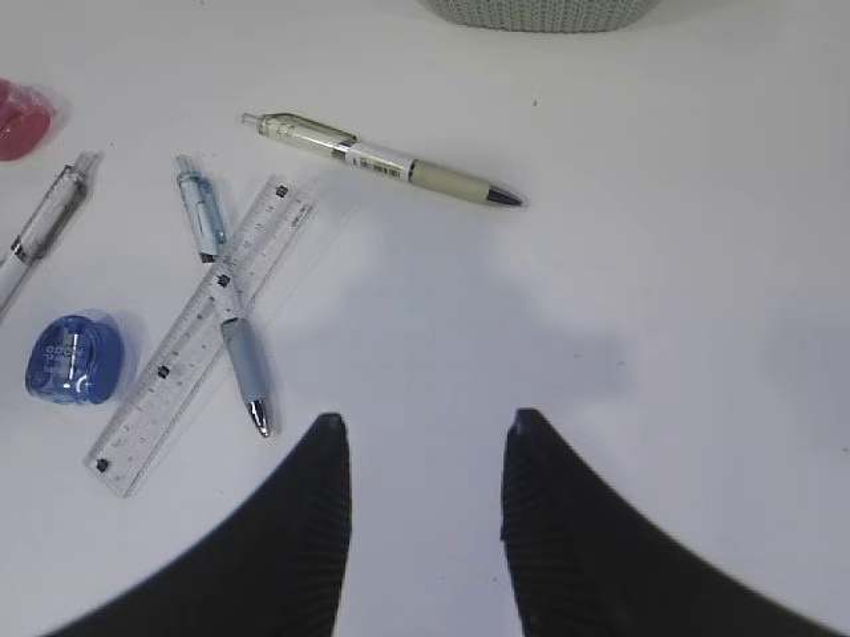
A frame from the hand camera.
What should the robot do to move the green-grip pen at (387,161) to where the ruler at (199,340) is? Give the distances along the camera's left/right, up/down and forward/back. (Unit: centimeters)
left by 8.7, down by 8.6, back by 0.7
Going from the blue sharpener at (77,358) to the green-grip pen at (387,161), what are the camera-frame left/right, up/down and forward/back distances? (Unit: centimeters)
right by 13.8, up by 9.3, forward by 1.7
